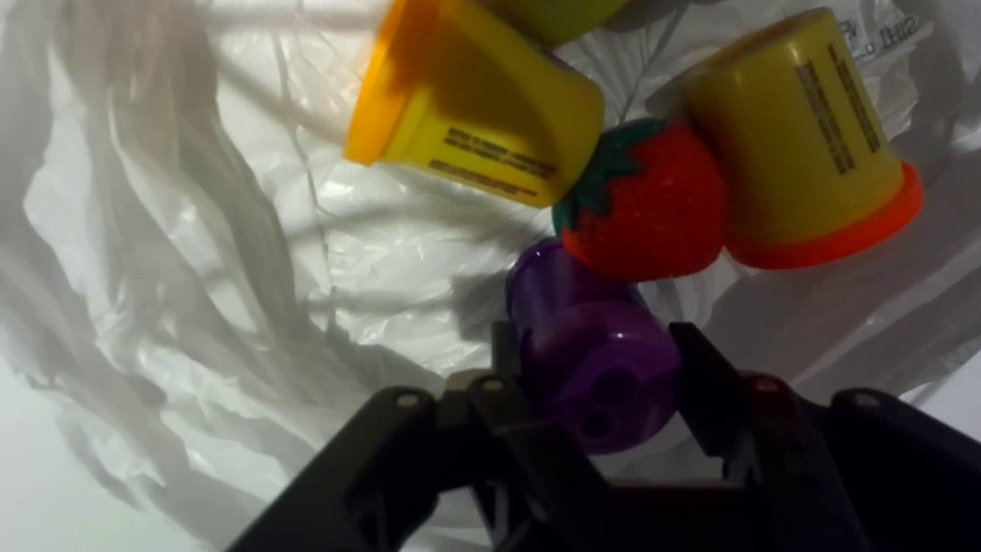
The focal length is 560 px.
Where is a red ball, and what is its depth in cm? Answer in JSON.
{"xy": [659, 207], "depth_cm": 13.9}
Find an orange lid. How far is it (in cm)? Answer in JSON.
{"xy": [391, 85], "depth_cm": 12.2}
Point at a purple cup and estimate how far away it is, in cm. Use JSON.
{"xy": [605, 376], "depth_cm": 14.0}
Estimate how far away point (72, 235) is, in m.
0.138
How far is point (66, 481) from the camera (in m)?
0.233
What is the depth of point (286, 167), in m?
0.172
